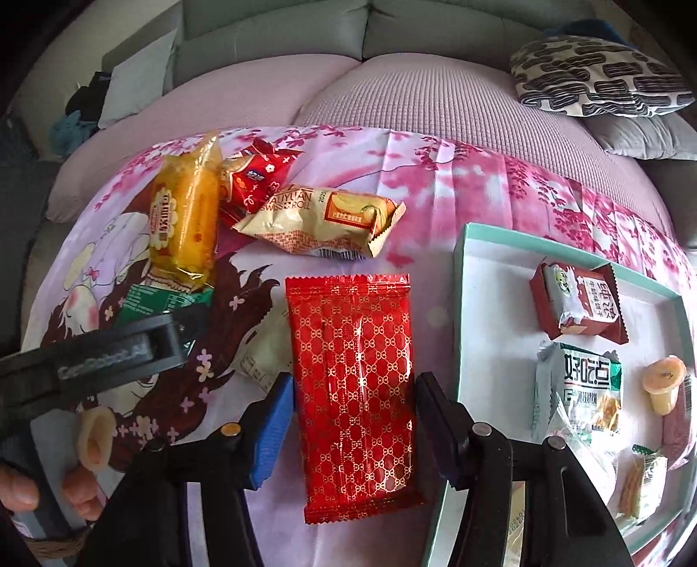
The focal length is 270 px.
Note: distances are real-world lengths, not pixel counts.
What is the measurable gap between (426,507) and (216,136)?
0.841 feet

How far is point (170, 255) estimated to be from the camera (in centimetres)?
14.4

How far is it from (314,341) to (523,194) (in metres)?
0.23

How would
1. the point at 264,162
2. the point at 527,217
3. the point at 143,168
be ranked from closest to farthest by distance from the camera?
the point at 264,162 → the point at 527,217 → the point at 143,168

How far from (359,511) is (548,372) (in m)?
0.12

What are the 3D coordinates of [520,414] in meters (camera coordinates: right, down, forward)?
(0.096, 0.062, 0.124)

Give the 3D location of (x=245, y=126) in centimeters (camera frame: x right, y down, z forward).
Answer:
(-16.9, -28.2, 32.3)

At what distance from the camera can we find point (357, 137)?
243 mm

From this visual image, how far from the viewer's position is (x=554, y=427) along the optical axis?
9.8cm

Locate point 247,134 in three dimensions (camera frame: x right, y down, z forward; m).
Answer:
(-0.133, -0.215, 0.264)

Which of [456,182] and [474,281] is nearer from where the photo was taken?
[474,281]

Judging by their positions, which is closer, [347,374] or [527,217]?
[347,374]

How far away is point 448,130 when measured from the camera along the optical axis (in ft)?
0.85

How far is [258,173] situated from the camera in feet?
0.55

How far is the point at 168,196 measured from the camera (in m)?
0.13

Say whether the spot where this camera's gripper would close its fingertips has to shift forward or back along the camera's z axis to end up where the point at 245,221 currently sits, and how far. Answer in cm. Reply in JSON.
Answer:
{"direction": "forward", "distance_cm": 2.7}

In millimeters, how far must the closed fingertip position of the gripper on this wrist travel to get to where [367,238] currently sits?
77

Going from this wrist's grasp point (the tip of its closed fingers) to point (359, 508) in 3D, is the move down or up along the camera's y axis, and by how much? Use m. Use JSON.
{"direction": "down", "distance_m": 0.052}

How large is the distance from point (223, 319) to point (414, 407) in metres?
0.13

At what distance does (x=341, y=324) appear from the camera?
115mm

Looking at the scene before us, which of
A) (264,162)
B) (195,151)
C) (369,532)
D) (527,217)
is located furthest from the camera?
(527,217)

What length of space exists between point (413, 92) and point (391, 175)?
0.23 metres

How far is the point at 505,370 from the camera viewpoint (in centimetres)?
13.6

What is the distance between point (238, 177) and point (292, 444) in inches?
7.05

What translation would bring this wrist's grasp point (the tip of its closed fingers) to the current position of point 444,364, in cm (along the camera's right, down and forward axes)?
(5.0, -0.4, 1.3)

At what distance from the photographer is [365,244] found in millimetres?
148

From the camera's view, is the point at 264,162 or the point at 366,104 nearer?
the point at 264,162
